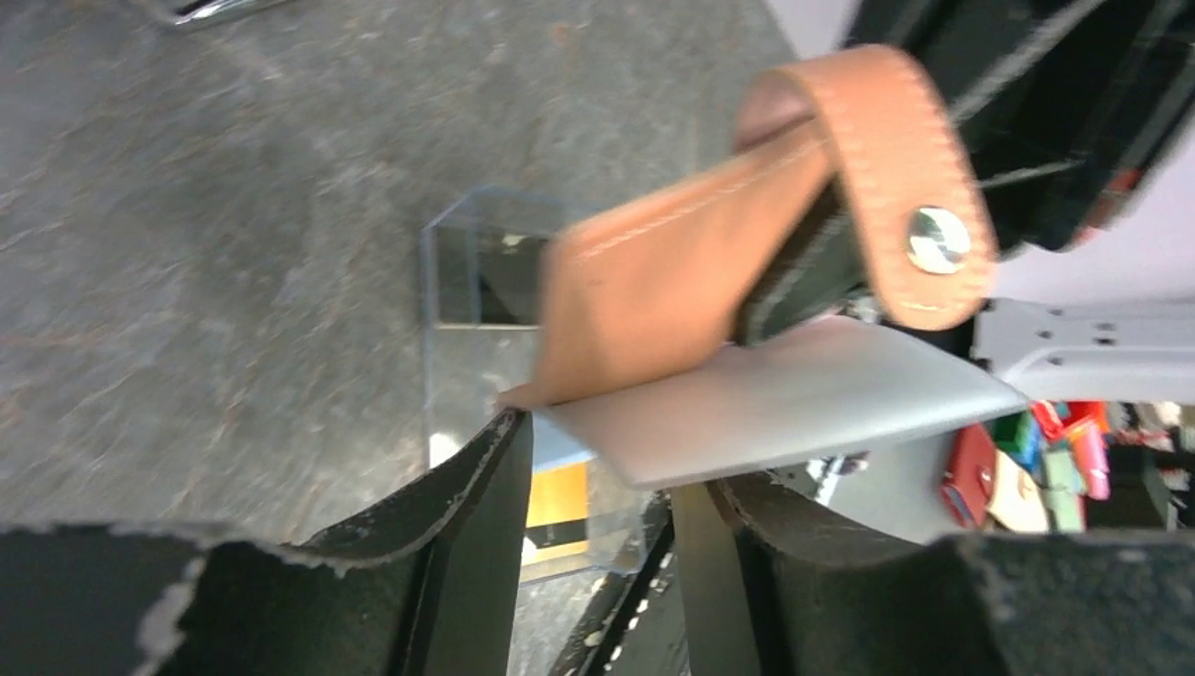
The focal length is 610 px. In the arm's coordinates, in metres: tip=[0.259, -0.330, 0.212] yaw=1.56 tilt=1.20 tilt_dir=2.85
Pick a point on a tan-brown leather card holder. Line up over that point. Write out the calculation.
Tan-brown leather card holder: pixel (653, 268)
Where the gripper would land: (373, 452)
Offset right in the image ≈ -0.018 m, ignoring height (the point only appears right of the landing spot because of the viewpoint)
Offset up in the image ≈ 0.022 m
Image right, in the arm's axes = (cos(yaw), sin(yaw)) = (cos(1.56), sin(1.56)) = (0.011, 1.000)
Image up, in the arm's axes = (-sin(yaw), cos(yaw)) = (-1.000, 0.011)
Move = offset right · image right + offset up · image up = -0.018 · (0.011, 1.000) + 0.022 · (-1.000, 0.011) = (-0.022, -0.018) m
Goal = tip + move = (0.259, -0.330) + (-0.022, -0.018) = (0.237, -0.348) m
Length of the move = √((-0.022)² + (-0.018)²) = 0.028 m
Lined up to begin with (within 0.02 m)? 0.028 ≥ 0.02, so no
